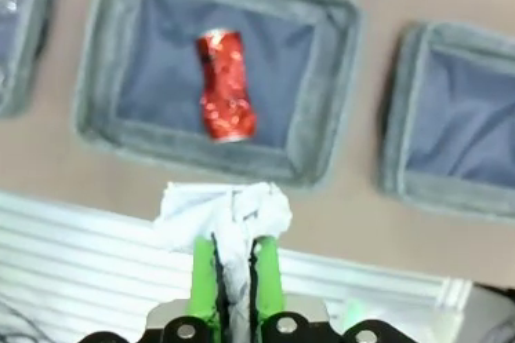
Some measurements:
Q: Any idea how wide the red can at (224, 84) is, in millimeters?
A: around 48 millimeters
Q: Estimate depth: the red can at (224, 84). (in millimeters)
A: around 552 millimeters
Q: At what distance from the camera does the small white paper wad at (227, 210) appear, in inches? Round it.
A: around 6 inches
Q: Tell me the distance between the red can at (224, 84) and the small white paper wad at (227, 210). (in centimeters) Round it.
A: around 41 centimeters
